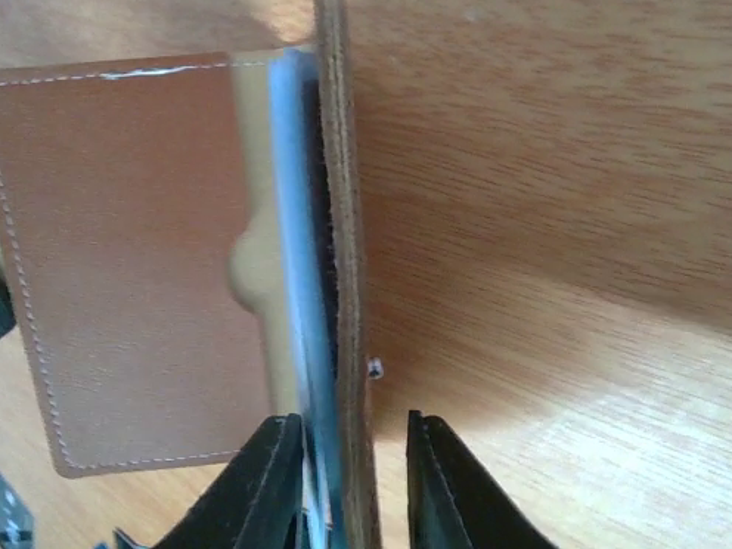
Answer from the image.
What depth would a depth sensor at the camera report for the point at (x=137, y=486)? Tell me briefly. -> Depth: 24.9 centimeters.
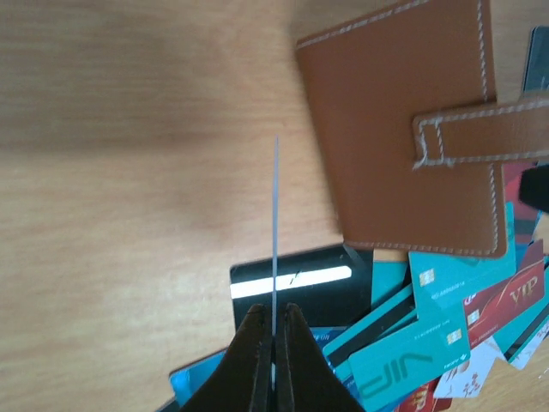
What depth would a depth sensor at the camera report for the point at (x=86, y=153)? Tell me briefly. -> Depth: 13.5 centimeters.
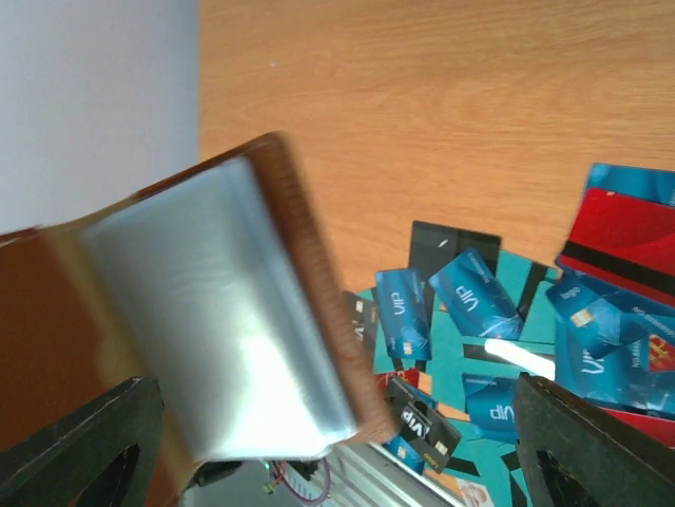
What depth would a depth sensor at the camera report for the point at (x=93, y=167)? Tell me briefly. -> Depth: 63.5 centimeters.
